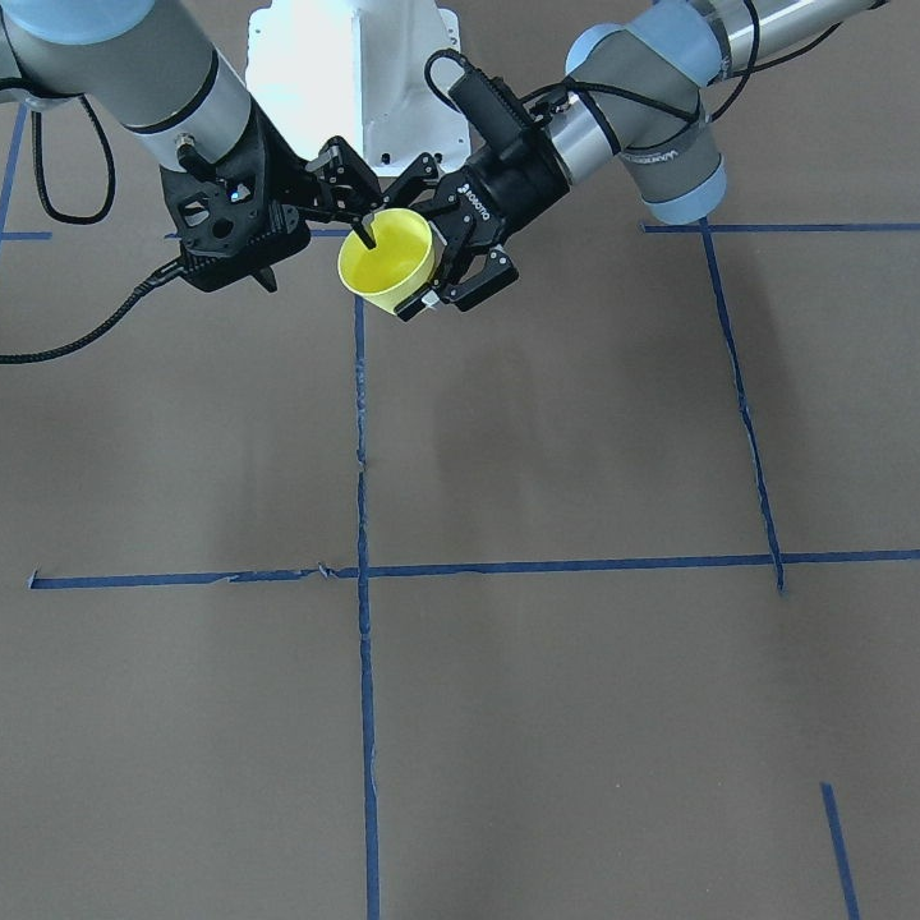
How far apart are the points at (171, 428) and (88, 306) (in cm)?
17.5
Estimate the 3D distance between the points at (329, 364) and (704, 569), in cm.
43.0
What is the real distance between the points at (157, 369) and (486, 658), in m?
0.446
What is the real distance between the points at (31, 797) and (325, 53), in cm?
79.9
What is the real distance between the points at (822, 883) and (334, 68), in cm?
92.7
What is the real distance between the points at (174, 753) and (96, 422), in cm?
33.6
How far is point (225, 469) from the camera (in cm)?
87.5
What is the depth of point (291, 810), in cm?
74.7
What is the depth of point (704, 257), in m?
1.007
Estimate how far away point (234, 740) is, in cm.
77.0
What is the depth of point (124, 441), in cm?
88.1
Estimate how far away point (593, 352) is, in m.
0.946
